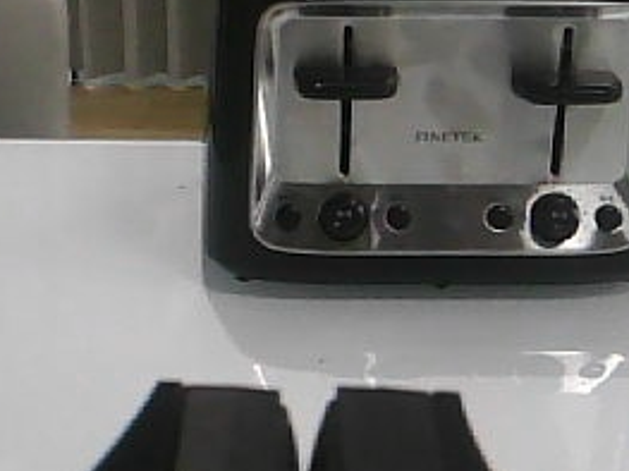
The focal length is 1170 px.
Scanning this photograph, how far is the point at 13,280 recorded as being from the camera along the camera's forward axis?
663mm

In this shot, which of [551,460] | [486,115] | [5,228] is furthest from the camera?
[5,228]

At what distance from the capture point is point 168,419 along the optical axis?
0.106 m

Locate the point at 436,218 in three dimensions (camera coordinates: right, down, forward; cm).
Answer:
(6.6, -0.9, 63.3)

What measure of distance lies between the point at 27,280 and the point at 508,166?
276 millimetres

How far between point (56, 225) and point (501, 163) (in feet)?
0.954

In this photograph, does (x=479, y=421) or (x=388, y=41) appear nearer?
(x=479, y=421)

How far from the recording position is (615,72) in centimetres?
60.9

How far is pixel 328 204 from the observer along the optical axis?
630 millimetres

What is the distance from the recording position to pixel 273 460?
101mm

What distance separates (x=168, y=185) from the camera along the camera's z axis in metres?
0.824

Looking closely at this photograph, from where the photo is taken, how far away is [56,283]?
661 mm

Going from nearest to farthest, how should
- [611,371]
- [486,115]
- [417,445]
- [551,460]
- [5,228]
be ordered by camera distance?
1. [417,445]
2. [551,460]
3. [611,371]
4. [486,115]
5. [5,228]

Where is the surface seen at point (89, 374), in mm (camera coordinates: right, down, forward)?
(-107, 66, 559)

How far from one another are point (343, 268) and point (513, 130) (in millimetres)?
117

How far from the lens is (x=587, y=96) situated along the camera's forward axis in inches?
23.66

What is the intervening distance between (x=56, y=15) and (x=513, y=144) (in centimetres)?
113.6

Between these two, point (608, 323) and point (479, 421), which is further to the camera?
point (608, 323)

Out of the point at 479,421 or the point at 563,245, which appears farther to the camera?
the point at 563,245

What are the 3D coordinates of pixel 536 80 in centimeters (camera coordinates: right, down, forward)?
(11.6, -8.1, 61.0)

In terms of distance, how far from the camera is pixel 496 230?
633mm

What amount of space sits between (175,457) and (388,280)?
54.6 centimetres

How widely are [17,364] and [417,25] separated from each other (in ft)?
0.858
